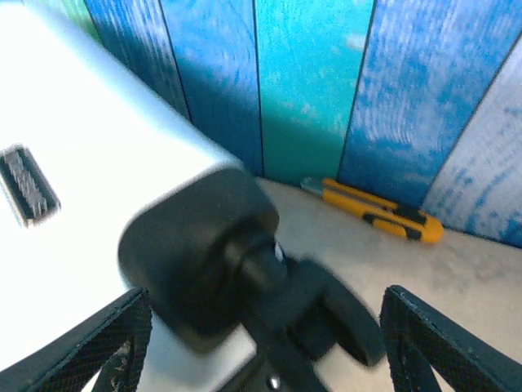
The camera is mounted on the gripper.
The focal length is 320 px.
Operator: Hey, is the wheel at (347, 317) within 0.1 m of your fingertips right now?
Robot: Yes
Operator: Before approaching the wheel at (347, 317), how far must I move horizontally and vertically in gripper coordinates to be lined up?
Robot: Right 0.033 m / down 0.029 m
